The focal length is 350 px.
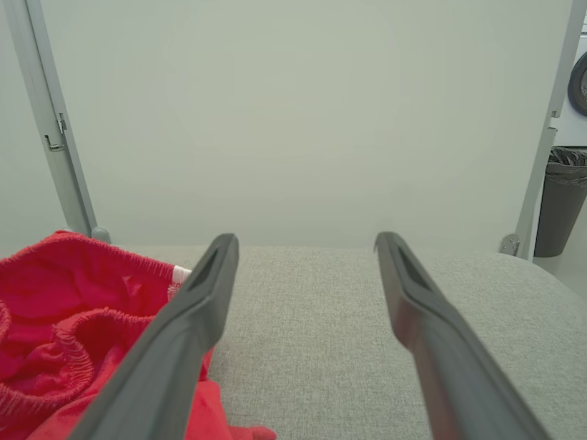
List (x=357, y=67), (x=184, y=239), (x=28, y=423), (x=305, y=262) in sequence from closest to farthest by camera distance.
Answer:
1. (x=28, y=423)
2. (x=305, y=262)
3. (x=357, y=67)
4. (x=184, y=239)

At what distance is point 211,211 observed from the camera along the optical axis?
2.492 feet

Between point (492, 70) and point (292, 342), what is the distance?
0.61 m

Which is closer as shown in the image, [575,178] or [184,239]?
[184,239]

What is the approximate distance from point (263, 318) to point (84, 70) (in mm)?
623

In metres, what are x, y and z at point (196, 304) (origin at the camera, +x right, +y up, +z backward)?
(-0.022, -0.019, -0.080)

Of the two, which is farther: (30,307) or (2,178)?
(2,178)

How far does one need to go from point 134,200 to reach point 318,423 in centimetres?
66.9

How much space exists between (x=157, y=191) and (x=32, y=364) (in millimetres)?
582

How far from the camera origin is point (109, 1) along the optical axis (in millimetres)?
599

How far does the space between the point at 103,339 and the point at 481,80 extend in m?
0.69

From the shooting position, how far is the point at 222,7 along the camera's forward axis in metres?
0.60

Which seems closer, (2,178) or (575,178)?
(2,178)

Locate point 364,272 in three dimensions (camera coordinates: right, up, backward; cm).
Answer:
(7.7, -5.8, -38.6)

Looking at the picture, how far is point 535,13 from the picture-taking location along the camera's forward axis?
57.4 centimetres

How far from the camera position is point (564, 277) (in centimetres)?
104.3

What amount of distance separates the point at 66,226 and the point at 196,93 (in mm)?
424

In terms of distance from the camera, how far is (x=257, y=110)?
66.6 cm

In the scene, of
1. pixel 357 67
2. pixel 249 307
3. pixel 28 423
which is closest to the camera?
pixel 28 423

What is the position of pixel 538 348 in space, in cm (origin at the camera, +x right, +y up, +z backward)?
(20.0, -10.5, -28.2)

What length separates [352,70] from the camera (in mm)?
628

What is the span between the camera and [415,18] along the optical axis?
0.59 m

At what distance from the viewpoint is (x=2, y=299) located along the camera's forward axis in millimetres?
207
